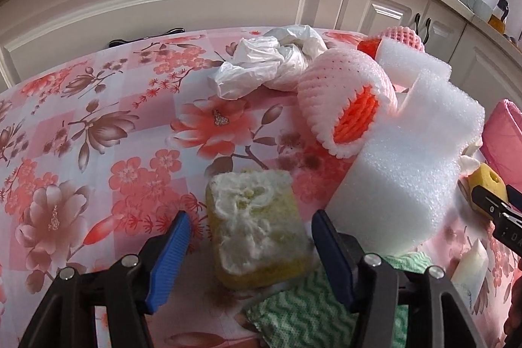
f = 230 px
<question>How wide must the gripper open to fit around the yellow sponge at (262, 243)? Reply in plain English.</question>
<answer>Measured across, the yellow sponge at (262, 243) comes to 4.8cm.</answer>
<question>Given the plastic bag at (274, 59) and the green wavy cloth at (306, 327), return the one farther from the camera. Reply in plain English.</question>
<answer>Depth comparison of the plastic bag at (274, 59) and the green wavy cloth at (306, 327): the farther is the plastic bag.</answer>
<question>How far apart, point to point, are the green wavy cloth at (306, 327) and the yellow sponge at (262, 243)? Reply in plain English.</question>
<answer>The distance separating the green wavy cloth at (306, 327) and the yellow sponge at (262, 243) is roughly 5.7cm.</answer>
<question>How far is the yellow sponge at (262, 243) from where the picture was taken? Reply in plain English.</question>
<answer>The yellow sponge at (262, 243) has a depth from the camera of 10.8cm.</answer>
